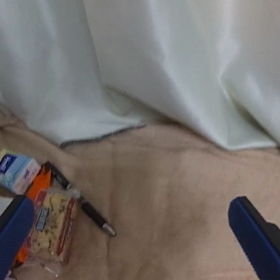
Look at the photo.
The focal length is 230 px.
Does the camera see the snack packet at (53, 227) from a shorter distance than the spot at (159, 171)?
Yes
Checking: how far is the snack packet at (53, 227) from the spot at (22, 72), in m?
0.231 m
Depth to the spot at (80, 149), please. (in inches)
13.0 in
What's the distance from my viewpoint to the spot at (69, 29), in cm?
28.0 cm
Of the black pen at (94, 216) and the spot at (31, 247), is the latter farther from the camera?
No
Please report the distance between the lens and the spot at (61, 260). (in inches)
7.6 in
